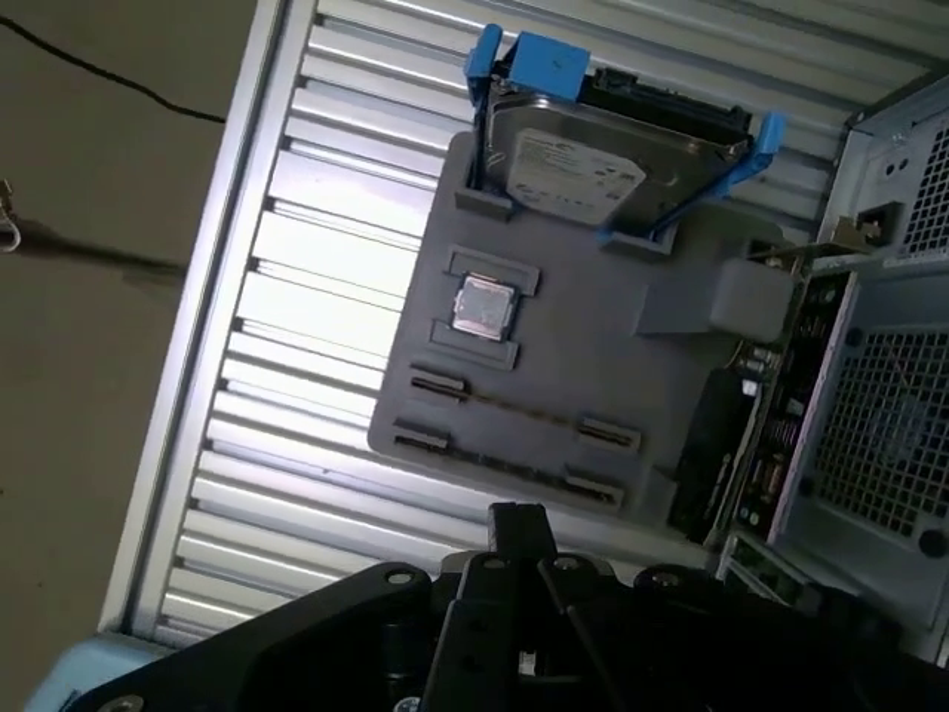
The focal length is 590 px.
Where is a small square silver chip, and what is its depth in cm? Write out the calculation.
Position in the image: (485, 300)
Edge pixels: (456, 299), (511, 315)
Size in the image = √((511 − 456)² + (315 − 299)²) = 57 px
True size ≈ 3.5 cm
Depth = focal length × true size / size in the image = 590 × 3.5 / 57 = 36.2 cm
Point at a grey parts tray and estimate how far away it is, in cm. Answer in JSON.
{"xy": [525, 384], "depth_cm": 36.4}
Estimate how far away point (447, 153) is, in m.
0.362
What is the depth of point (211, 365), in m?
0.370
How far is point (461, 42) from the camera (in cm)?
36.4
